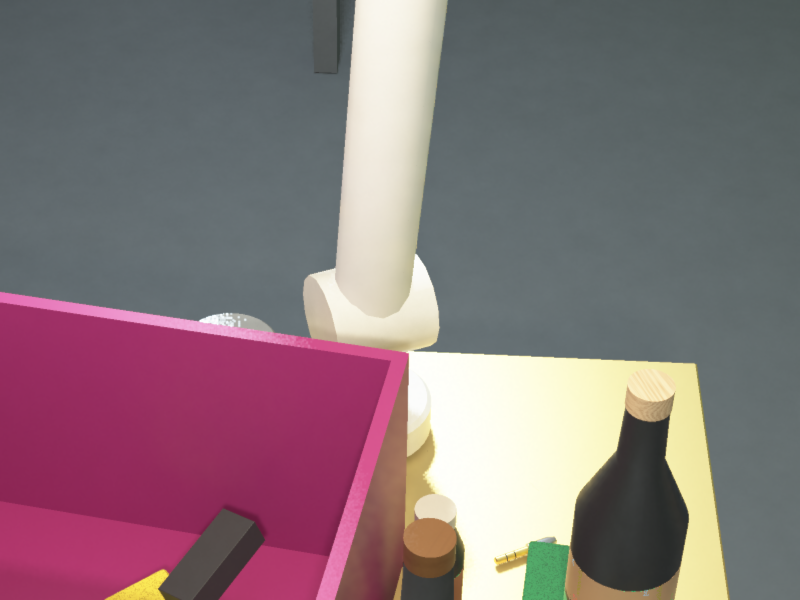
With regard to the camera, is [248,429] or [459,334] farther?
[459,334]

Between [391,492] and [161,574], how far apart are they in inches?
8.05

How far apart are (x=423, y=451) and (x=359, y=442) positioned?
0.192m

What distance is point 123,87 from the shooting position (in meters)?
3.100

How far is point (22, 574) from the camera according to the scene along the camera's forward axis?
50.60 inches

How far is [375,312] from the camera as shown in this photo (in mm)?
1297

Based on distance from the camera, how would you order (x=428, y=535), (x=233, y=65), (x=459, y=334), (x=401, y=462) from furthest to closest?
1. (x=233, y=65)
2. (x=459, y=334)
3. (x=401, y=462)
4. (x=428, y=535)

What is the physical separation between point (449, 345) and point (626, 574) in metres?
1.473

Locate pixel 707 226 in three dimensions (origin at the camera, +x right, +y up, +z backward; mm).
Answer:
(522, 125, -2796)

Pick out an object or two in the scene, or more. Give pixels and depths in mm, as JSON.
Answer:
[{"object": "bottle", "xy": [631, 507], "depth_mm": 1060}]

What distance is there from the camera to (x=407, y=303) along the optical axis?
131.0 cm

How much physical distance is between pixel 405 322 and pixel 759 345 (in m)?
1.368

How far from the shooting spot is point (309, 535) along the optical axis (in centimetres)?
129.4

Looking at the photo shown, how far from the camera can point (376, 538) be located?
113.4cm

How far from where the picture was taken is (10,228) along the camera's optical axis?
2758 mm

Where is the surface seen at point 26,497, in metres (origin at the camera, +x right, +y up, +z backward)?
(-0.303, -0.160, -1.335)

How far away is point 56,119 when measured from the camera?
9.884 ft

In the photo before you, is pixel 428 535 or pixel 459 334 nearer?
pixel 428 535
